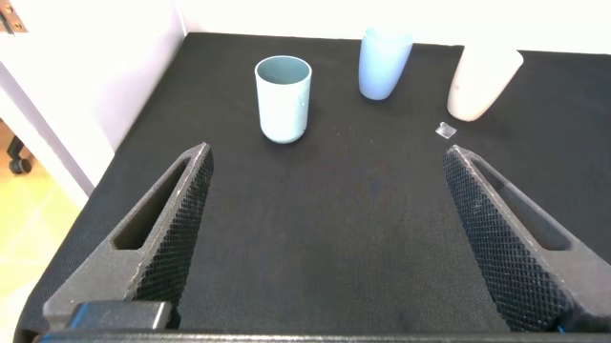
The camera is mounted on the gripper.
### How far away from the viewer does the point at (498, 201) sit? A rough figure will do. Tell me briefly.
Along the camera's viewing axis, the point at (498, 201) is 9 cm out.

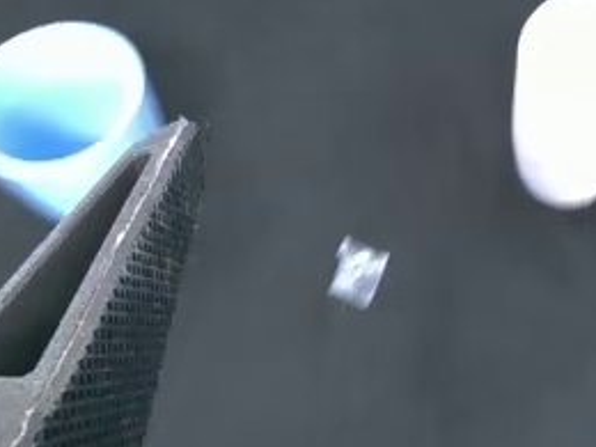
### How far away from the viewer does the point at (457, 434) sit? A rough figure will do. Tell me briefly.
Along the camera's viewing axis, the point at (457, 434) is 35 cm out.

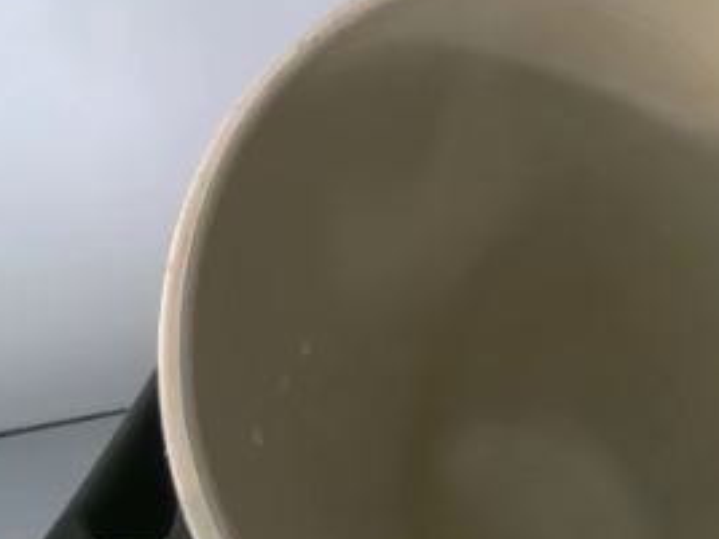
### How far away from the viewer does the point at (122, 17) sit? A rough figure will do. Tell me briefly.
Along the camera's viewing axis, the point at (122, 17) is 30 cm out.

